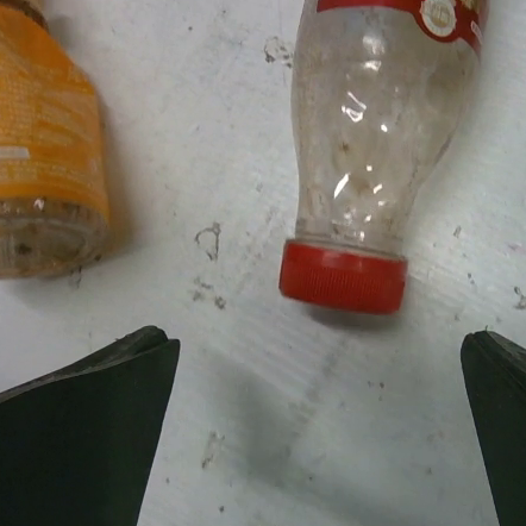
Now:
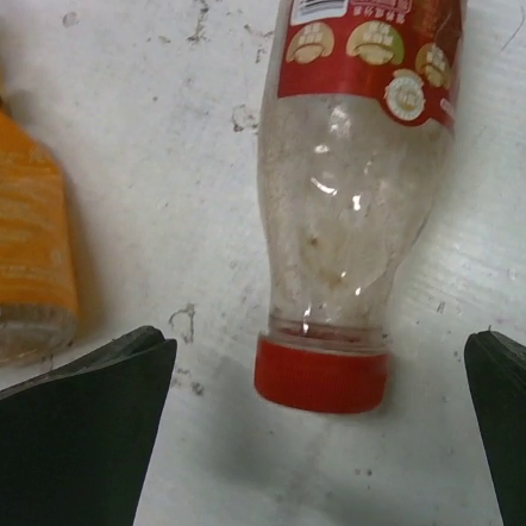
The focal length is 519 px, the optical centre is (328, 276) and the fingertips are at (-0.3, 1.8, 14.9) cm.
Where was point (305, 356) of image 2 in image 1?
[330, 255]
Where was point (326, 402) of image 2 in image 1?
[347, 300]
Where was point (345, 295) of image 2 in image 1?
[371, 202]
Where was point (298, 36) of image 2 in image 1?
out of view
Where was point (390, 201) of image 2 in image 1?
[419, 112]
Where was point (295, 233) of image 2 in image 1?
[328, 140]
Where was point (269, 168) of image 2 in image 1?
[305, 79]
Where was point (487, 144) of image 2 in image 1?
[509, 81]
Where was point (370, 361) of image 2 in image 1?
[391, 265]
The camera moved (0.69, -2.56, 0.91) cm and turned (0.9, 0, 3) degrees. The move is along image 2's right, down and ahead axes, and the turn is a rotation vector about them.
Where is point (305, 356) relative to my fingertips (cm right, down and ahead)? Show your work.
Match in image 1: (330, 255)
Lens distortion: small
With the camera's turn undone = (330, 255) rotated by (-0.9, 0, -3) degrees = (329, 263)
Disparity in y = 263 - 356 = -93 px
Pixels from centre = 263 - 276 = -13 px
Depth = (focal length · move down - pixels from centre · move ahead) / disparity = (519 · (-2.56) - (-13) · 0.91) / (-93) = (-1328.64 - (-11.83)) / (-93) = -1316.81 / (-93) = 14.2 cm
Right of the camera = (x - centre x) · depth / focal length = (305 - 328) · 14.2 / 519 = -0.6 cm
Down from the camera = (y - centre y) · depth / focal length = (356 - 276) · 14.2 / 519 = 2.2 cm
Offset = (right, down, depth) - fingertips = (-0.6, 2.2, 14.2) - (-0.3, 1.8, 14.9) = (-0.3, 0.4, -0.7) cm
Between the fingers? yes
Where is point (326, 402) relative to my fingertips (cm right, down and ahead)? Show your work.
Match in image 1: (347, 300)
Lens distortion: small
With the camera's turn undone = (347, 300) rotated by (-0.9, 0, -3) degrees = (348, 307)
Disparity in y = 307 - 402 = -95 px
Pixels from centre = 307 - 276 = 31 px
Depth = (focal length · move down - pixels from centre · move ahead) / disparity = (519 · (-2.56) - 31 · 0.91) / (-95) = (-1328.64 - 28.21) / (-95) = -1356.85 / (-95) = 14.3 cm
Right of the camera = (x - centre x) · depth / focal length = (326 - 328) · 14.3 / 519 = -0.1 cm
Down from the camera = (y - centre y) · depth / focal length = (402 - 276) · 14.3 / 519 = 3.5 cm
Offset = (right, down, depth) - fingertips = (-0.1, 3.5, 14.3) - (-0.3, 1.8, 14.9) = (0.2, 1.7, -0.6) cm
Between the fingers? yes
